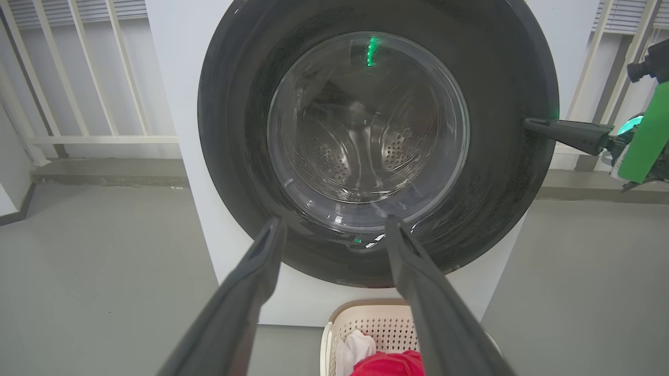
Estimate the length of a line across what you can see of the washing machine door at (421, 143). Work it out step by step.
Actual span ≈ 49.4 cm
Endpoints: (202, 143), (554, 143)
Span in the image = 554 - 202 = 352 px
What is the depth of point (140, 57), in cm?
119.9
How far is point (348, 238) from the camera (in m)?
0.457
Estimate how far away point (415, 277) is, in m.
0.073
